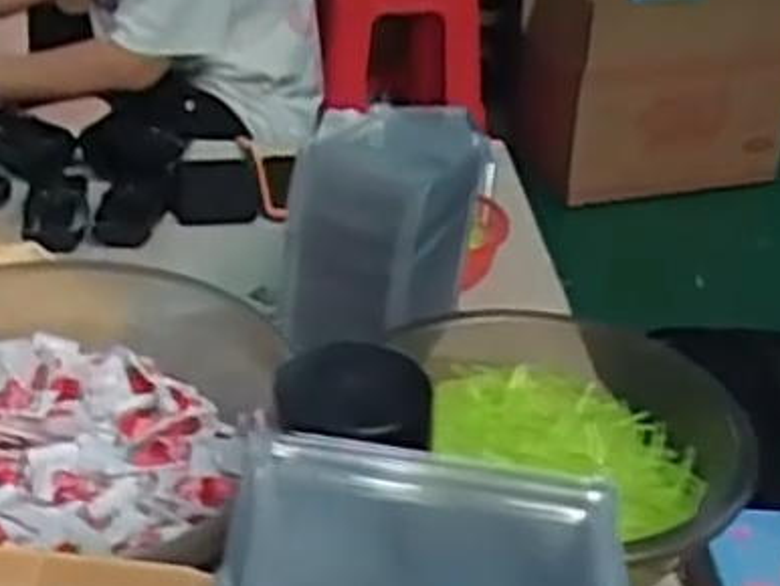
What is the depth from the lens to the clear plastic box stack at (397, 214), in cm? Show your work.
Edge pixels: (383, 106), (383, 339)
True size across the line of sight ≈ 14.6 cm
Size in the image = 339 - 106 = 233 px
Focal length ≈ 1210 px
Depth = focal length × true size / size in the image = 1210 × 14.6 / 233 = 75.8 cm
